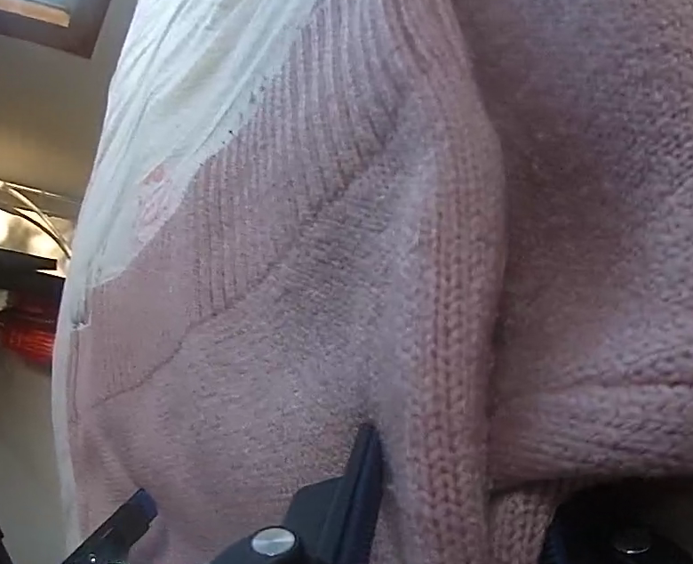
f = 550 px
> Need the farther of the surface at 509,262 and the surface at 146,93 from the camera.
the surface at 146,93
> Could you estimate how far the surface at 41,132 is from the camera? [mm]
2210 mm
> Give the depth of the surface at 220,271 relative to the camera. [mm]
208 mm
> depth of the surface at 413,100
[mm]
109 mm
> Work out which of the surface at 59,22 and the surface at 390,203 is closer to the camera.
the surface at 390,203
> In the actual world, the surface at 41,132 is how far from the surface at 509,262? [mm]
2677 mm
